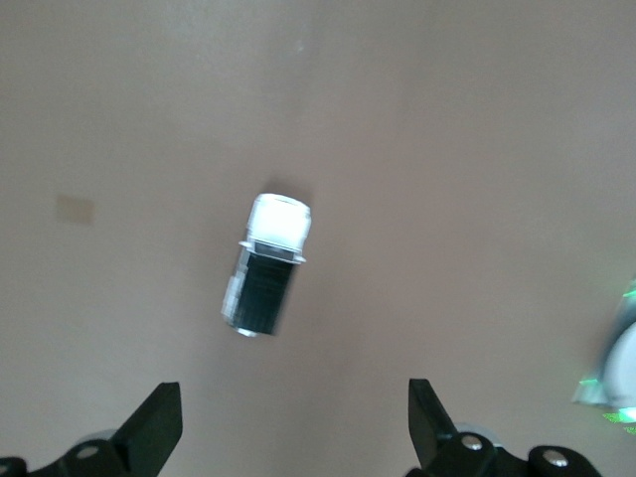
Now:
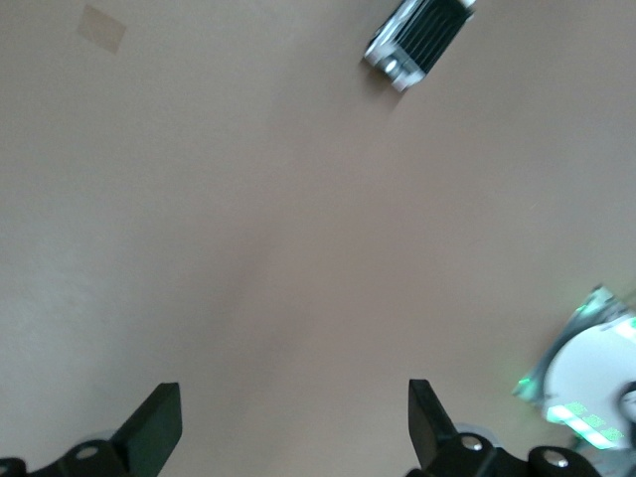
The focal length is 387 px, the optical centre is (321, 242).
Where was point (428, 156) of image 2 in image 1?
[407, 208]
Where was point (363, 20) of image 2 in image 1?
[299, 112]
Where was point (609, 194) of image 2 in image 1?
[622, 175]
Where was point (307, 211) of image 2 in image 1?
[303, 296]
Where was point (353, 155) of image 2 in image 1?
[330, 234]
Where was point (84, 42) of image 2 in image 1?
[65, 225]
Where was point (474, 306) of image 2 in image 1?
[503, 329]
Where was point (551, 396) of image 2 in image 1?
[618, 398]
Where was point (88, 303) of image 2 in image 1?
hidden
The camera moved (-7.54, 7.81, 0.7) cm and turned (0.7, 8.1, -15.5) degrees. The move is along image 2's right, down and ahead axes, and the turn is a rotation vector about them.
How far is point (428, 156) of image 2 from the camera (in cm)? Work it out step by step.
In image 1: (407, 208)
Lens distortion: small
Without the rotation = (407, 208) rotated by (-0.7, -8.1, 15.5) degrees = (357, 230)
Shift in y = 230 - 156 = 74 px
Pixels from centre = 230 - 242 = -12 px
Depth = (focal length × move down - pixels from centre × move ahead) / shift = (387 × 7.81 - (-12) × 0.7) / 74 = (3022.47 - (-8.4)) / 74 = 3030.87 / 74 = 41.0 cm
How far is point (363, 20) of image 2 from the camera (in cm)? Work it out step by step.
In image 1: (299, 112)
Lens distortion: small
Without the rotation = (299, 112) rotated by (-0.7, -8.1, 15.5) degrees = (280, 107)
Shift in y = 107 - 20 = 87 px
Pixels from centre = 107 - 242 = -135 px
Depth = (focal length × move down - pixels from centre × move ahead) / shift = (387 × 7.81 - (-135) × 0.7) / 87 = (3022.47 - (-94.5)) / 87 = 3116.97 / 87 = 35.8 cm
